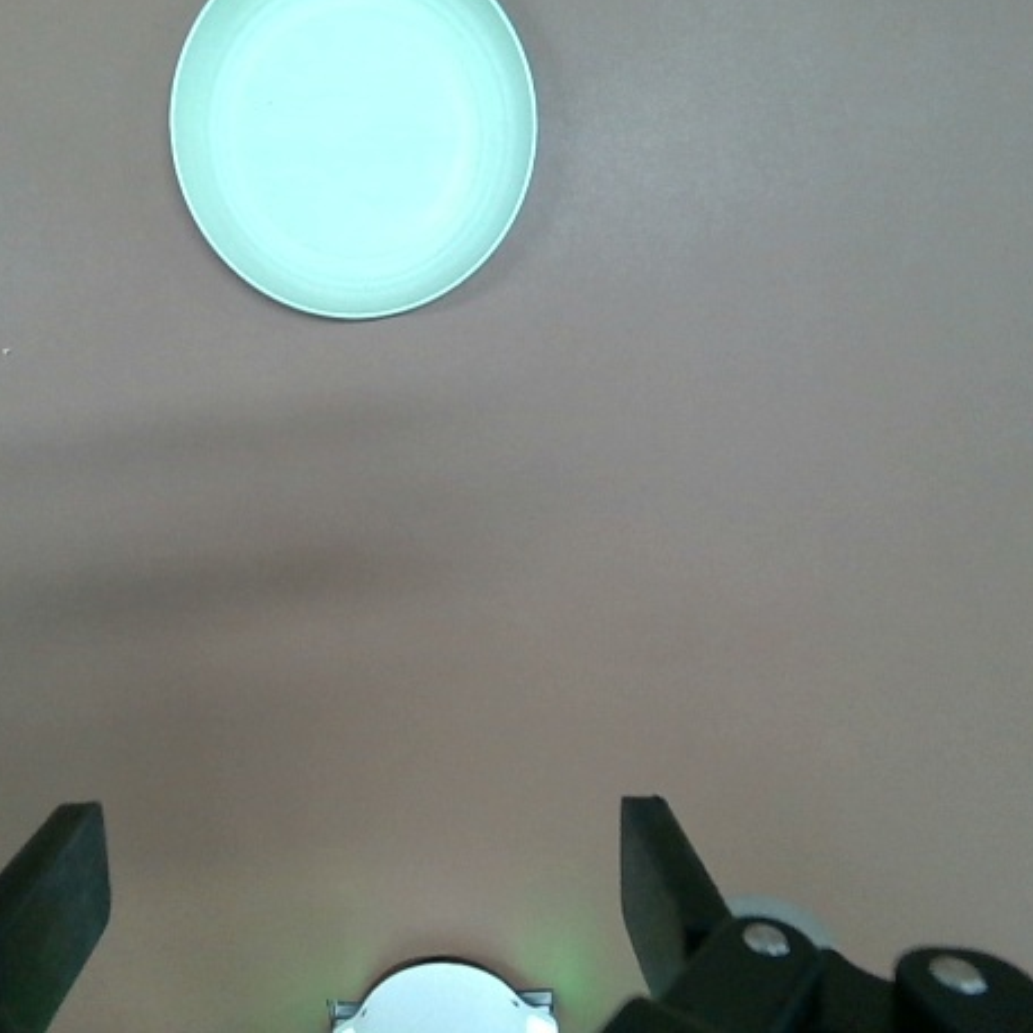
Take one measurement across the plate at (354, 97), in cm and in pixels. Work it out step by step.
Physical size ~ 22.5 cm
Edges: (172, 136), (536, 136)
Size in the image = 536 - 172 = 364 px
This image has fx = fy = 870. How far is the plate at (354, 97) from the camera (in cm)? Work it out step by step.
Depth = focal length * physical size / size in the image = 870 * 22.5 / 364 = 53.8 cm
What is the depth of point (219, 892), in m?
0.69
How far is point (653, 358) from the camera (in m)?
0.58
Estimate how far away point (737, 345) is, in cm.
57.8
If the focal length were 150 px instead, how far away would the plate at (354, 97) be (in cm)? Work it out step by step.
Depth = focal length * physical size / size in the image = 150 * 22.5 / 364 = 9.3 cm
